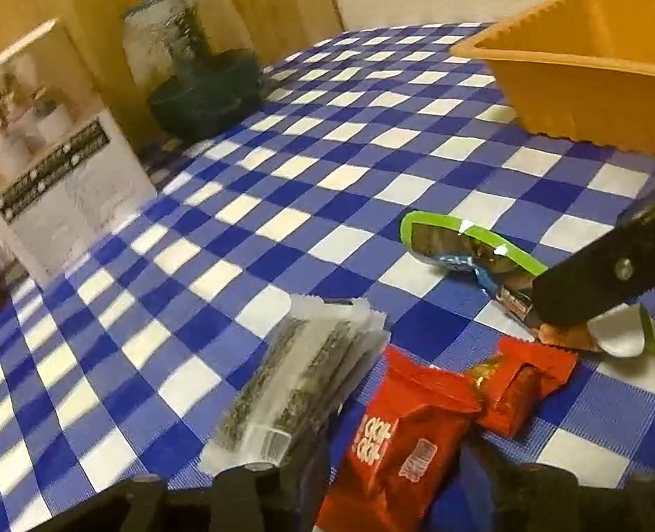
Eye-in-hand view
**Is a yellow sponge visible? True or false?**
false

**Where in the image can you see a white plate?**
I can't tell, because I don't see any white plate.

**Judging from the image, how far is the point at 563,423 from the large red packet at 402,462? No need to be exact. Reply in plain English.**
They're about 0.06 m apart.

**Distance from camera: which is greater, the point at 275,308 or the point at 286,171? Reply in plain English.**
Farther: the point at 286,171

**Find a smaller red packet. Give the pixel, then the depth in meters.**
520,386, 0.16 m

